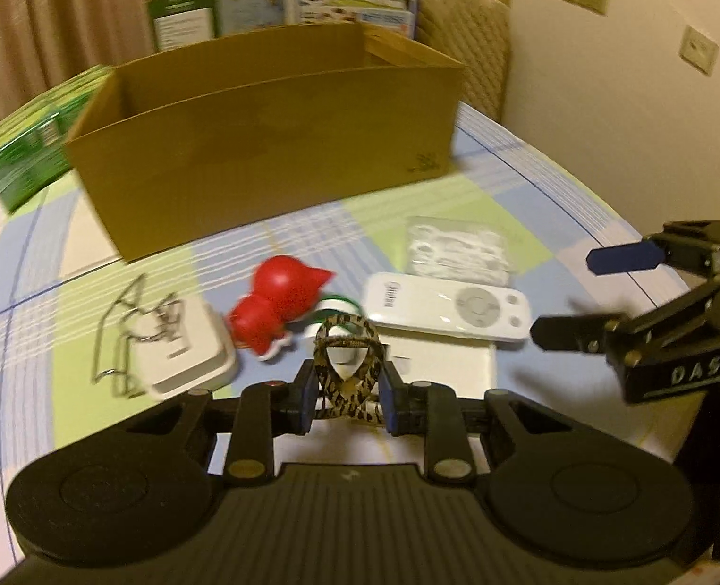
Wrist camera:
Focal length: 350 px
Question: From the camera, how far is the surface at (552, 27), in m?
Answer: 0.623 metres

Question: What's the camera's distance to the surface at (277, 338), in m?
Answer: 0.215 metres

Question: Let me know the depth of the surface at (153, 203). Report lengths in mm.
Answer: 236 millimetres

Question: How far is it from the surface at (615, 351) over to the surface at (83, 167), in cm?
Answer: 33.0 centimetres

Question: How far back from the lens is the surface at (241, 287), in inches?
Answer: 10.2 inches

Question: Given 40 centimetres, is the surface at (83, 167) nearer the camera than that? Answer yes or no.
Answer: yes

